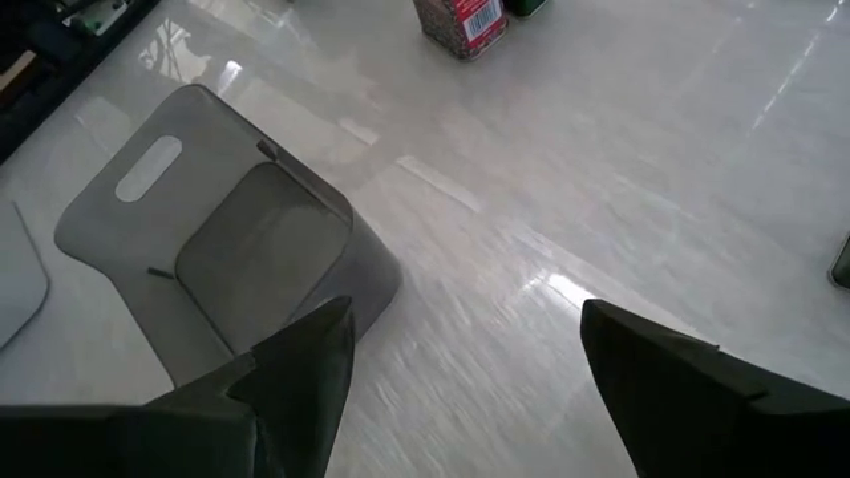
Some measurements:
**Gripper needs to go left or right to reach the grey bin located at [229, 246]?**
left

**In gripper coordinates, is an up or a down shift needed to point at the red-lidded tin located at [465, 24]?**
up

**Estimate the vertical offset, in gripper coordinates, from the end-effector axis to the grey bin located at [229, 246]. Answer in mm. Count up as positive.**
-66

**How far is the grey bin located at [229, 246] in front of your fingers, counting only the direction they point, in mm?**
218

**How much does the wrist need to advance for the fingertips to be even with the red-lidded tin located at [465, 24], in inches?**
9

